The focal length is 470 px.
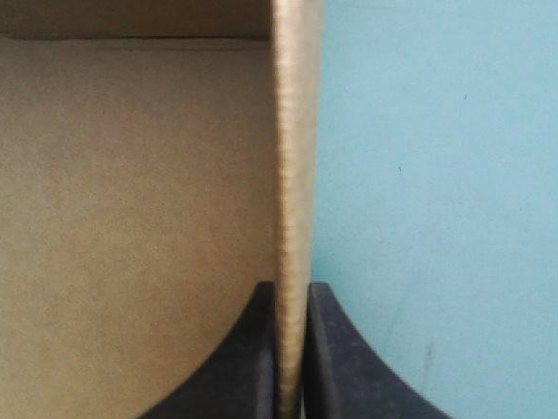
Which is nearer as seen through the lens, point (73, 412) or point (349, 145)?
point (73, 412)

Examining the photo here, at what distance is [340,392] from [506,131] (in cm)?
37.3

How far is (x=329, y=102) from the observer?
0.419 metres

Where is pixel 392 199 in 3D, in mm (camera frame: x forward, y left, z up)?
(385, -93, 8)

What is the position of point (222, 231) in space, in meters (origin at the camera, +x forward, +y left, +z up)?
(0.180, 0.021, -0.008)

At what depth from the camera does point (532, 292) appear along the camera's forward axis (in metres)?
0.352

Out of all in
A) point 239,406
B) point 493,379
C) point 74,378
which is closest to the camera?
point 239,406

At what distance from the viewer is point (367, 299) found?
14.34 inches

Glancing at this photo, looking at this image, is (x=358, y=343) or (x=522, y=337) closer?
(x=358, y=343)

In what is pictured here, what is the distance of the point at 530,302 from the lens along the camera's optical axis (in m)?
0.350

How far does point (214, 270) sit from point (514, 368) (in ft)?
0.864

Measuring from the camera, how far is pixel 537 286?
0.352 meters

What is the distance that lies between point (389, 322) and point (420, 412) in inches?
11.85

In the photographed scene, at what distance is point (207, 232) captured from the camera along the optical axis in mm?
181

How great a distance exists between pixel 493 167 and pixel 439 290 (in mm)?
111

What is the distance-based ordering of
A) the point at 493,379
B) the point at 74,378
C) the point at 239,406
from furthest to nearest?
the point at 493,379 > the point at 74,378 > the point at 239,406

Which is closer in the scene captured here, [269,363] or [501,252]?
[269,363]

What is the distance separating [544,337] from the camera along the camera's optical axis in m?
0.343

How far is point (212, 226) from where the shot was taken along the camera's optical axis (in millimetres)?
180

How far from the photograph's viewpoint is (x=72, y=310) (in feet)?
0.614

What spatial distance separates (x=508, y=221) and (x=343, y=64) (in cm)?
19.5

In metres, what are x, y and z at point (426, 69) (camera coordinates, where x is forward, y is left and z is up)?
(0.416, -0.131, 0.124)

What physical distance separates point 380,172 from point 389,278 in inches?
3.49
